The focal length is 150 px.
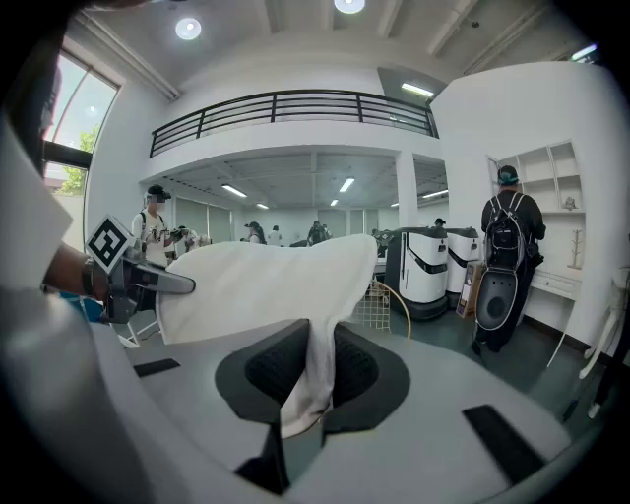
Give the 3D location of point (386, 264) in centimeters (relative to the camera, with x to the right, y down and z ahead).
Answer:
(95.1, 22.8, 188.8)

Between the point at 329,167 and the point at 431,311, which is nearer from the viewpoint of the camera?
the point at 431,311

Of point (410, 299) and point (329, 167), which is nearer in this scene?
point (410, 299)

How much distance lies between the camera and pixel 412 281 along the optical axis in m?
1.466

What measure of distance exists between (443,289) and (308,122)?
2.913 metres

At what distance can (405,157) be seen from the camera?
6.277 ft

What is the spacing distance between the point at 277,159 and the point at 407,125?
2.599m

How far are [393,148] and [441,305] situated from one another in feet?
7.497

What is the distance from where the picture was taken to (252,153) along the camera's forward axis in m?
2.023

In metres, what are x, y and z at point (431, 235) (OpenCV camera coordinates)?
(1.231, -0.123, 1.348)

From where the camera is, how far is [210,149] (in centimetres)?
188.9

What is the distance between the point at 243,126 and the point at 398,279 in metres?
3.378

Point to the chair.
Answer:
[386,301]

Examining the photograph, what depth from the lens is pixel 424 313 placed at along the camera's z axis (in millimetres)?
1313

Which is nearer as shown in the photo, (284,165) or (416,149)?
(416,149)

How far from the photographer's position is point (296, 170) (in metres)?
3.319

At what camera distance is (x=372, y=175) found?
11.648 ft

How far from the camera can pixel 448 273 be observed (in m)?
1.498
